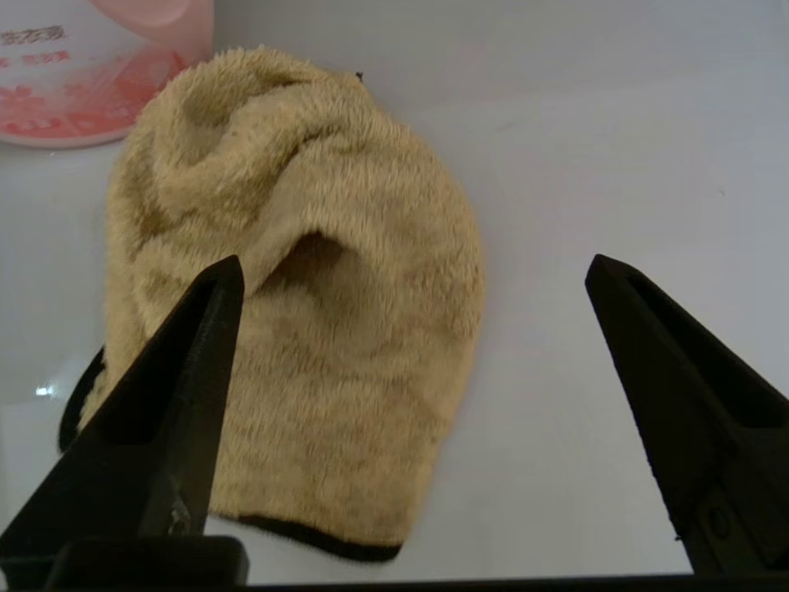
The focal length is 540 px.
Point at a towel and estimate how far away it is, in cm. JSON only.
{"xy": [274, 175], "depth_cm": 14.2}
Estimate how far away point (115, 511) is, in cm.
6.2
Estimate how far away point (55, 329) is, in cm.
19.0
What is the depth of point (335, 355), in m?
0.167
